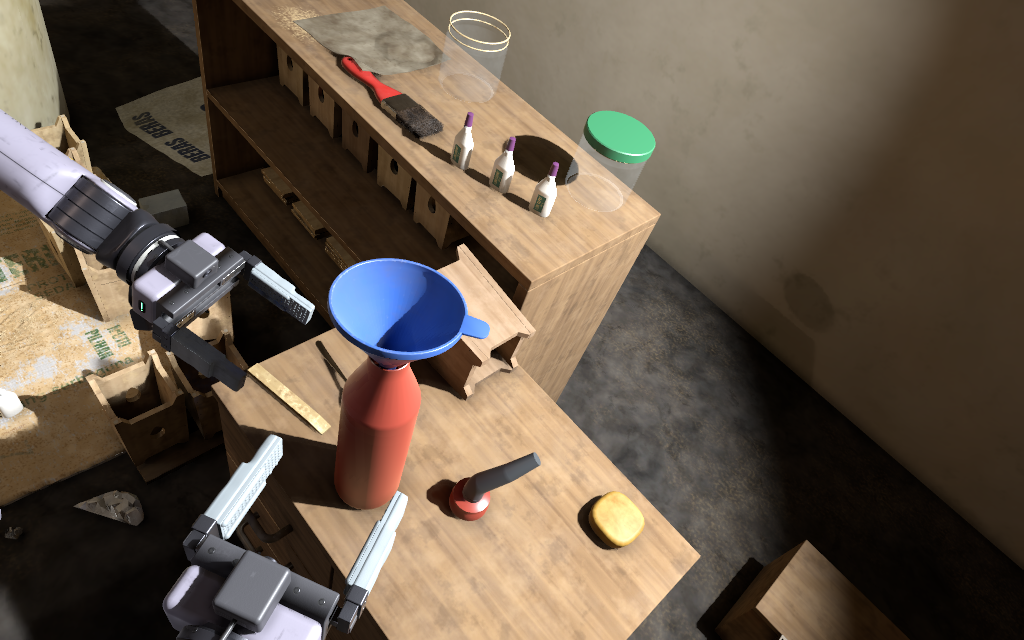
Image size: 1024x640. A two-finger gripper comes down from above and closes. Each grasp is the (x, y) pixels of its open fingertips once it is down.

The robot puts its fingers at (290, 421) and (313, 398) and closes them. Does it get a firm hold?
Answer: Yes

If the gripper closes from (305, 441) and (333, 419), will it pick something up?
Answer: No

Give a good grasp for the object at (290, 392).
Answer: [[276, 408], [302, 388]]

